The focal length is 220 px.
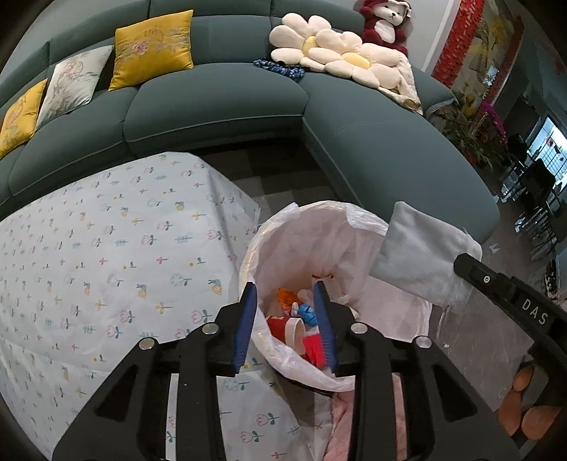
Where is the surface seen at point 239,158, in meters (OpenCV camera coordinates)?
(-0.220, -0.355, 1.021)

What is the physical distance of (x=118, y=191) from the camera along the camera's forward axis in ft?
0.96

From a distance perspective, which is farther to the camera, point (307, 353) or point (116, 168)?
point (116, 168)

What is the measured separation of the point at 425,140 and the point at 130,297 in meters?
0.96

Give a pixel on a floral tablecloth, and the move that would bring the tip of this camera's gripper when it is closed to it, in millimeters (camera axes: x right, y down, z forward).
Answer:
(106, 255), offset (-251, 1, 100)

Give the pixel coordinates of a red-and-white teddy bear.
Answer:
(384, 21)

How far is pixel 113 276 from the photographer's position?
0.719 feet

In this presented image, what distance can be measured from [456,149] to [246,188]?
100.0 centimetres

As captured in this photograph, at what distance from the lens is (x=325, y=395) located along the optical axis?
26.5 cm

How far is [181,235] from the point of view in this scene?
27.2cm

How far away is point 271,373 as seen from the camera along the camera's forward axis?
0.665ft

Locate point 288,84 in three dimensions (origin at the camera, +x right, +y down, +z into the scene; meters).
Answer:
(0.018, -0.593, 0.745)

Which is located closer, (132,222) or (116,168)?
(132,222)

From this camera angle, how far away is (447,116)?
3.571ft

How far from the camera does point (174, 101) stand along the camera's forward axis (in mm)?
586

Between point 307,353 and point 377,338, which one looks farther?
point 307,353

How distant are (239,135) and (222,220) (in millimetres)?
578

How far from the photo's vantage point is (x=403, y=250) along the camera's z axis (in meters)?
0.17

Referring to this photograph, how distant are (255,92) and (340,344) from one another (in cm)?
82.5
